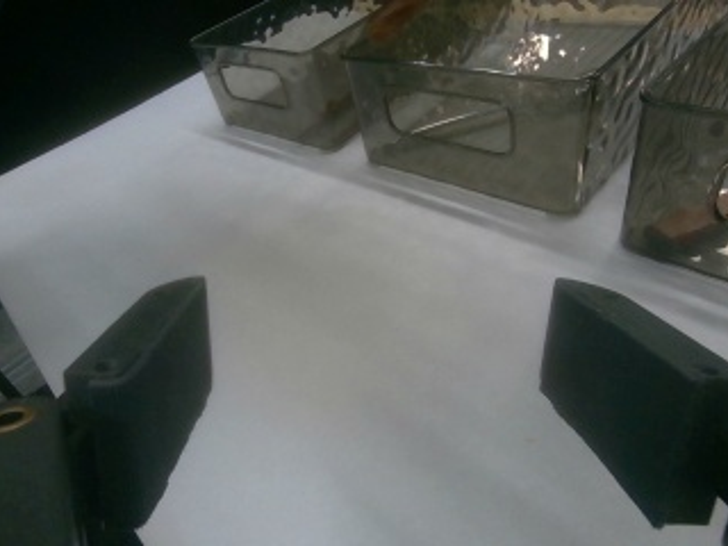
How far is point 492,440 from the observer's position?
0.191 meters

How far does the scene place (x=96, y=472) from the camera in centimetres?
6.3

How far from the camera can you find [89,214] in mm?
378

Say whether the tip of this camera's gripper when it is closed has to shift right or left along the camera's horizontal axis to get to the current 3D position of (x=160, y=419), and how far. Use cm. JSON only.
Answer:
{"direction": "left", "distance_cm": 3.2}

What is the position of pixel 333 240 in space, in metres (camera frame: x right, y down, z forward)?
(-0.019, -0.020, 0.296)

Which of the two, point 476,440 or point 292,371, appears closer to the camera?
point 476,440

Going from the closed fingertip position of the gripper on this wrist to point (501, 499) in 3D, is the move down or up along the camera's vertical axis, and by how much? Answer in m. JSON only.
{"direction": "down", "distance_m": 0.072}

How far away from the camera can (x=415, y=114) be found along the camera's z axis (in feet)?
0.960

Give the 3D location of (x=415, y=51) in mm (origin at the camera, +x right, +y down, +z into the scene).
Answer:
(36, -157, 353)

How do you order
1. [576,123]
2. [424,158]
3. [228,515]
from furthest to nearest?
[424,158] > [576,123] > [228,515]

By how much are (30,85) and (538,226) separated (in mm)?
1030

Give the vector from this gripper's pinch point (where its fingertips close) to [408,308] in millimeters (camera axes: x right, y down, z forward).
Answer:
(20, 11, 134)

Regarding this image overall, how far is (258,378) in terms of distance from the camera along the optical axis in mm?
232

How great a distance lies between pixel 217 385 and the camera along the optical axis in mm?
233

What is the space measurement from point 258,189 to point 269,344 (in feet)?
0.488

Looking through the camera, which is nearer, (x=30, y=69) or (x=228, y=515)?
(x=228, y=515)

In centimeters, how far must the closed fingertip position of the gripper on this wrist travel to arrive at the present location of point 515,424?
11.2

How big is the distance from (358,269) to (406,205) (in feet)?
0.195

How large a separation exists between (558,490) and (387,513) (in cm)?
5.9

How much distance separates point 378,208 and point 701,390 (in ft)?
0.828

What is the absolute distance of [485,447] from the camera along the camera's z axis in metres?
0.190

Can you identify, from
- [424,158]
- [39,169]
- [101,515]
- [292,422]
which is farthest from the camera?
[39,169]

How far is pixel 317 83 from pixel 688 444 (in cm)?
31.8

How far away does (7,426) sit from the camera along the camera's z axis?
5.8 cm

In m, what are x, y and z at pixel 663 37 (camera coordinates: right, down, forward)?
(0.151, -0.119, 0.259)

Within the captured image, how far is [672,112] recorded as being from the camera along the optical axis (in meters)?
0.193

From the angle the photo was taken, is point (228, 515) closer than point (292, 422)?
Yes
